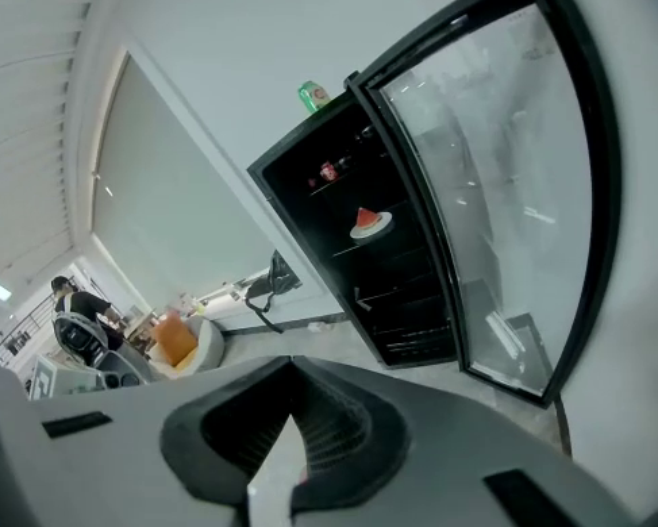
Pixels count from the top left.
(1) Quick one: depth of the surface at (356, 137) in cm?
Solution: 51 centimeters
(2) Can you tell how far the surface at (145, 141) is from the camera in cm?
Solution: 108 centimeters
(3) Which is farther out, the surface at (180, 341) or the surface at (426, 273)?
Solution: the surface at (180, 341)
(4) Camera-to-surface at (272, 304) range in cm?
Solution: 155 centimeters
